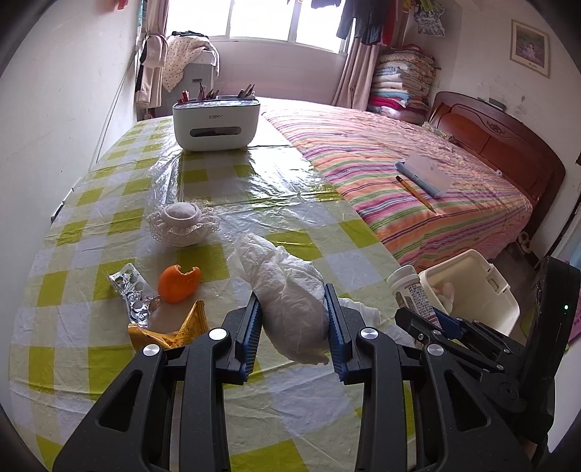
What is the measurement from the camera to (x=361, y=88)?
2242mm

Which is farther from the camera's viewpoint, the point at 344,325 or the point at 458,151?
the point at 458,151

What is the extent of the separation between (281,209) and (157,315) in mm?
225

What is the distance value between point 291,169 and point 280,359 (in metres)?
0.37

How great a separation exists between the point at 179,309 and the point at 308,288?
0.489ft

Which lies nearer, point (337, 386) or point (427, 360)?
point (427, 360)

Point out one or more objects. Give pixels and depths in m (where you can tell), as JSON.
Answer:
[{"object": "striped bed", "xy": [418, 153]}, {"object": "checked table", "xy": [91, 225]}, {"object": "white organizer box", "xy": [216, 122], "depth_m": 0.406}, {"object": "pencil", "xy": [416, 193], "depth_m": 0.437}]

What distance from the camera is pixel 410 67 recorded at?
5.576ft

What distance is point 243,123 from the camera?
434 mm

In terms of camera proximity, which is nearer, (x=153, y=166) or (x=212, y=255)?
(x=212, y=255)

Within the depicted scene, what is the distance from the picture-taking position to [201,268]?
0.23 meters

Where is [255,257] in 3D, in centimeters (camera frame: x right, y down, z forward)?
(-1.9, 1.0, 11.9)

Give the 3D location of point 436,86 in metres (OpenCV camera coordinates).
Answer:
(1.759, -1.850, 1.818)

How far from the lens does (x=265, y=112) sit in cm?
94.8

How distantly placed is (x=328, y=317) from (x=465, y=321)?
15.9 centimetres

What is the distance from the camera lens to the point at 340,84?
2329mm

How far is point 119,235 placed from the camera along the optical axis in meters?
0.24

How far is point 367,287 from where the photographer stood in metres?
0.24
